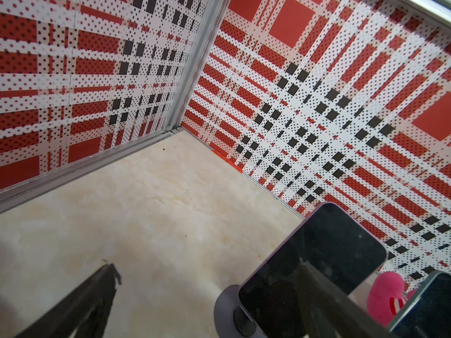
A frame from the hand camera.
Input: Cropping away the lower part of the picture bit by bit, which of the purple-edged phone at pixel (330, 241) or the plush toy at pixel (386, 299) is the last to remain? Return JSON.
Output: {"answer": "the purple-edged phone"}
Input: Mirror this picture across its horizontal midline: is the plush toy at pixel (386, 299) now right or left of centre? Return JSON.
Output: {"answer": "right"}
Input: Which of the image's two halves, left or right, should you print if you want the plush toy at pixel (386, 299) out of the print? Return JSON.
Output: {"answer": "left"}
Input: If someone said the plush toy at pixel (386, 299) is nearer the camera than the purple-edged phone at pixel (330, 241), would they be right or wrong? Return JSON.
Output: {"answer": "wrong"}
Input: If pixel size alone were used to judge real size, would that method overestimate or underestimate the plush toy at pixel (386, 299) relative to the purple-edged phone at pixel (330, 241)? Return JSON.
Output: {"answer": "underestimate"}
Input: If the purple-edged phone at pixel (330, 241) were slid sideways to the nearer side edge of the photo, which edge would it reach, right or left? Return JSON.
Output: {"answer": "right"}
